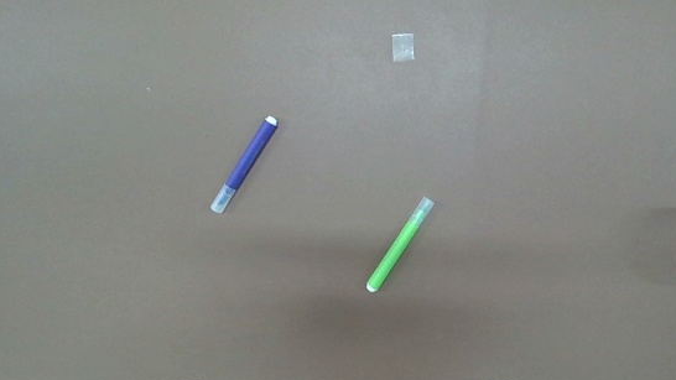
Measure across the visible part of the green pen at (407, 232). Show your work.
True size: about 13.2 cm
Edges: (369, 291), (430, 199)
Size in the image = sqrt((430 - 369)^2 + (291 - 199)^2) = 110 px
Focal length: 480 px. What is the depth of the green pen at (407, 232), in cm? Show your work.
Distance from the camera = focal length * true size / size in the image = 480 * 13.2 / 110 = 57.6 cm
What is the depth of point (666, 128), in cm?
54.2
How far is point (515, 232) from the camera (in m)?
0.57
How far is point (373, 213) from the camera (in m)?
0.57
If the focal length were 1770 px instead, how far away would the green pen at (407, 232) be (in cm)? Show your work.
Distance from the camera = focal length * true size / size in the image = 1770 * 13.2 / 110 = 212.4 cm
